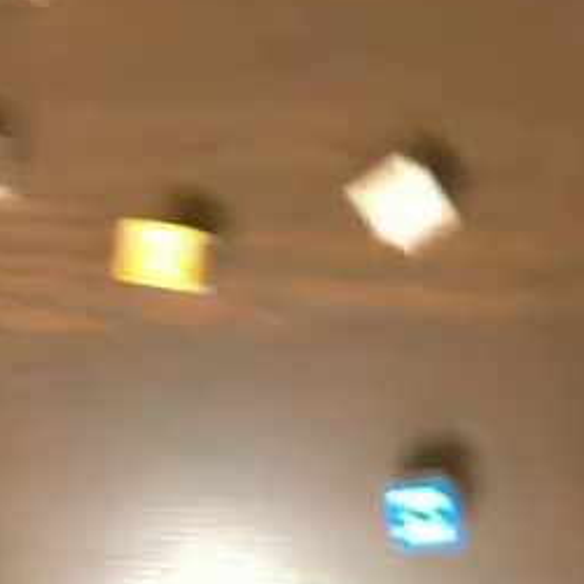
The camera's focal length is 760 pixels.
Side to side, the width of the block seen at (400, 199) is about 1.5 inches.
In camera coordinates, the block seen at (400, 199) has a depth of 13.7 inches.
